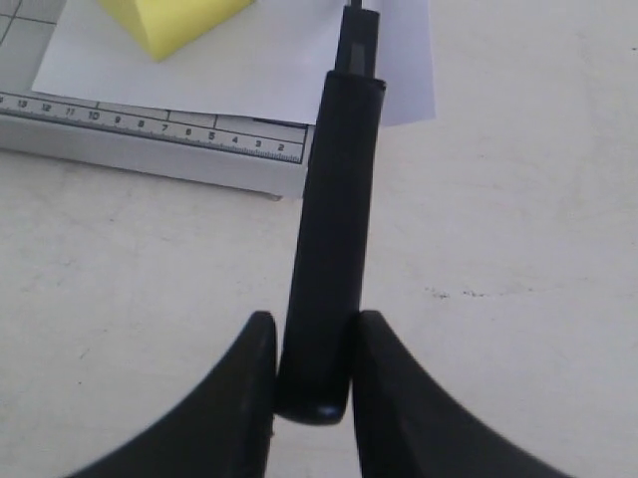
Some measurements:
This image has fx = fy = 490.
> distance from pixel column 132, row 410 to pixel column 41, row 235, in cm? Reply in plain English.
The real-world distance between pixel column 132, row 410 and pixel column 41, row 235 is approximately 9.0 cm.
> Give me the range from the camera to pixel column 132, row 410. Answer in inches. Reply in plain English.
The camera sees pixel column 132, row 410 at a depth of 8.1 in.
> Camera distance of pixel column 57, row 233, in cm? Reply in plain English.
Pixel column 57, row 233 appears at a camera distance of 23.0 cm.
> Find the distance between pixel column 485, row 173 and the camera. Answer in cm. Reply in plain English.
In camera coordinates, pixel column 485, row 173 has a depth of 25.9 cm.
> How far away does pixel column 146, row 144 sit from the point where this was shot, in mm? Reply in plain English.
Pixel column 146, row 144 lies at roughly 210 mm from the camera.
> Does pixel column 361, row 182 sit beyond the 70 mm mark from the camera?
yes
